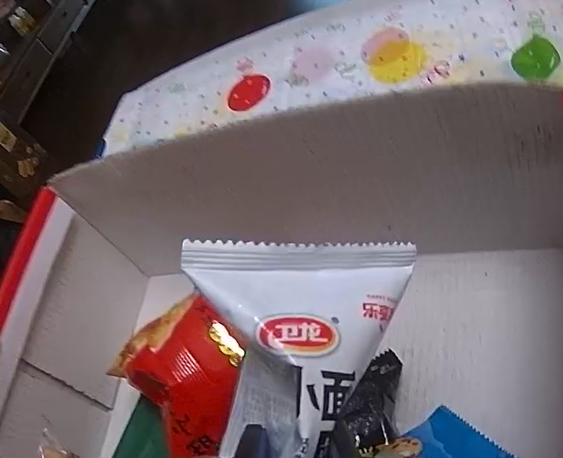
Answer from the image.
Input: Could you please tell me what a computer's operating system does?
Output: It manages the computer's hardware and lets other programs run.
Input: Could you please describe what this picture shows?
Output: A white snack packet with a red oval logo is held above an open cardboard box containing several other colorful packets, including red, black and blue ones.
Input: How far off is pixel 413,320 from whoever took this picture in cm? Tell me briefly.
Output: The camera is 26.4 centimeters from pixel 413,320.
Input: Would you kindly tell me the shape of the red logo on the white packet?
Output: The red logo is oval.
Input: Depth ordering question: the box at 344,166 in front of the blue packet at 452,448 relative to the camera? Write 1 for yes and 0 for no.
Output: 0
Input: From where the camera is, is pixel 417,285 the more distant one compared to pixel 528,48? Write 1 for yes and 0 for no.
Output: 0
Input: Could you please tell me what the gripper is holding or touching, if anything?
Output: The gripper appears to be holding a white snack packet.
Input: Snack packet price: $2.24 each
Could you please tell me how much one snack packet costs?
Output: $2.24
